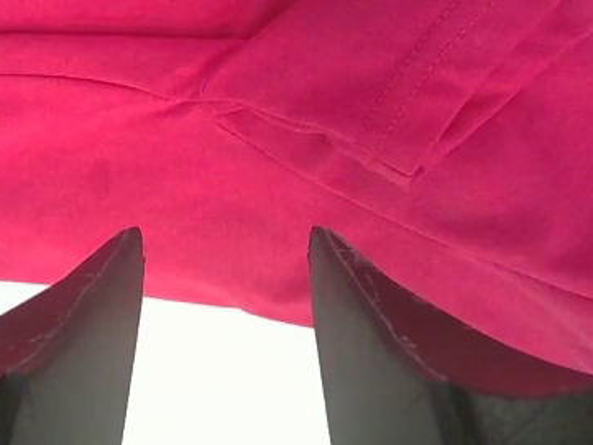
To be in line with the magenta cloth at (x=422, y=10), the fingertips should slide 55 mm right.
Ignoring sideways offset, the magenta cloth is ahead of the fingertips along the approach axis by 66 mm.
